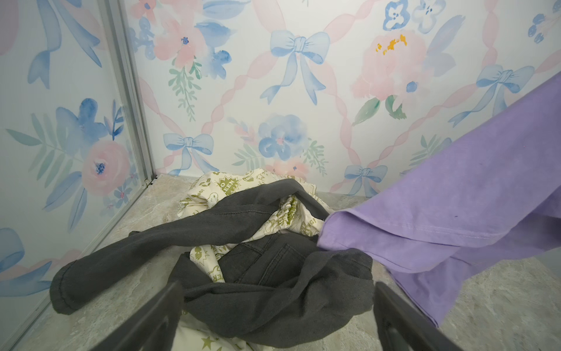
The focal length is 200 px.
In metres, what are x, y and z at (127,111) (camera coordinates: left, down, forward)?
(0.377, -0.161, 0.497)

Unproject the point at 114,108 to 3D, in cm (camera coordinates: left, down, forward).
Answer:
(38.6, -15.8, 46.7)

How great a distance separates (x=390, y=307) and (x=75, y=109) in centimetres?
54.3

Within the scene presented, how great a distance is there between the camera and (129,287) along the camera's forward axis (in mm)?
334

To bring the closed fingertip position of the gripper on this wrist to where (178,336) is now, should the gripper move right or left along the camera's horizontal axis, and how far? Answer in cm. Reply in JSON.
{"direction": "left", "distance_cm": 11.1}

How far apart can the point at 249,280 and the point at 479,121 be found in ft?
2.527

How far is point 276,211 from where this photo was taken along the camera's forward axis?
397mm

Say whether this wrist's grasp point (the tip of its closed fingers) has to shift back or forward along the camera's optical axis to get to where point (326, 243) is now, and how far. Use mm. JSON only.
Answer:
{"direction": "forward", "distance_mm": 179}

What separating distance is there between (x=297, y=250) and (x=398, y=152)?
509 millimetres

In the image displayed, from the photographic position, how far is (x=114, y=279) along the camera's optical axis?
307 mm

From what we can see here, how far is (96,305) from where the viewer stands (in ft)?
1.003

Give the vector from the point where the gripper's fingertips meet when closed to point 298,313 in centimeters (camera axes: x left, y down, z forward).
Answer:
(-2.9, 10.8, 15.4)

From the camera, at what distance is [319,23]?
45.5cm

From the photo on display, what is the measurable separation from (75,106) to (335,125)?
1.936ft

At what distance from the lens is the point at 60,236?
0.364m

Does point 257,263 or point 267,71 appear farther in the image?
point 267,71

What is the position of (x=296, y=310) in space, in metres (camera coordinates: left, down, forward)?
(-0.026, 0.155, 0.250)

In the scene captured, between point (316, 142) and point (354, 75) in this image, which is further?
point (316, 142)

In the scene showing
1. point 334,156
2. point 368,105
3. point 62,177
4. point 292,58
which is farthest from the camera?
point 334,156

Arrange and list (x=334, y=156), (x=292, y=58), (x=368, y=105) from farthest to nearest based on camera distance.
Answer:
(x=334, y=156) > (x=368, y=105) > (x=292, y=58)

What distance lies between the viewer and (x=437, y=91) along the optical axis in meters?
0.537

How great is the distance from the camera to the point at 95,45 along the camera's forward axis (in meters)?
0.398

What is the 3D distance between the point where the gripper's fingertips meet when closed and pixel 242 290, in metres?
0.189

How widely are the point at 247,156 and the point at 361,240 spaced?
426 millimetres

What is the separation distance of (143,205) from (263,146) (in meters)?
0.346

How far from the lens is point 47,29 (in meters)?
0.308

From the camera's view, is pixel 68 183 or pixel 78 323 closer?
pixel 78 323
